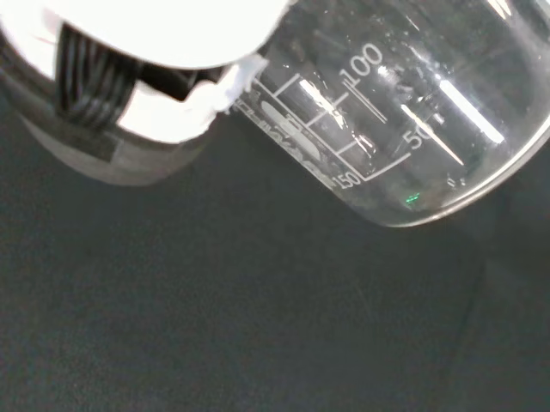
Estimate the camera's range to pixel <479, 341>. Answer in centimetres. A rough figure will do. 34
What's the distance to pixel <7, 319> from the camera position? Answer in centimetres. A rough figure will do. 23
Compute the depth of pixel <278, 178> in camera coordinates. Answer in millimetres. 287
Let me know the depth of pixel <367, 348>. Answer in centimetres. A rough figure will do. 31
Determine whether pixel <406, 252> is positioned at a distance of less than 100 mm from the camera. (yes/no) No
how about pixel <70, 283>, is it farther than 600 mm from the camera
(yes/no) No
